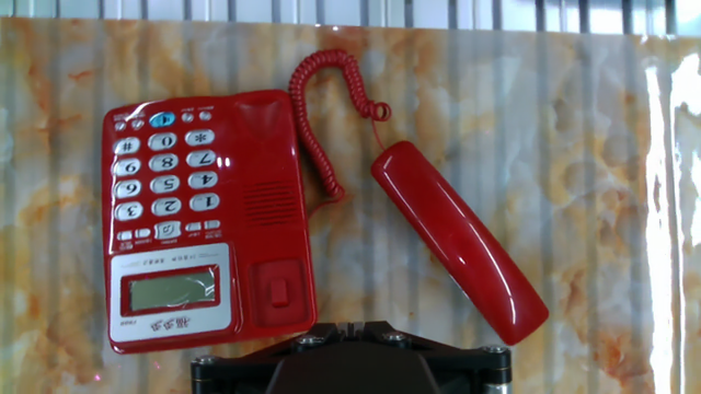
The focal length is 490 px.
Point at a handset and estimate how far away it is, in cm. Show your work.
Position in the image: (485, 273)
Edge pixels: (387, 149), (532, 331)
Size in pixels = √((532 - 387)² + (331 - 149)²) = 233 px
Real size ≈ 19.8 cm
Depth = focal length × real size / size in pixels = 490 × 19.8 / 233 = 41.6 cm
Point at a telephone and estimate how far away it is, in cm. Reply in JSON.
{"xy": [210, 275], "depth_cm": 38.8}
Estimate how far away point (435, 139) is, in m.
0.45
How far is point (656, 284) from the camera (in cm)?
44.9
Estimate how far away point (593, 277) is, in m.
0.45
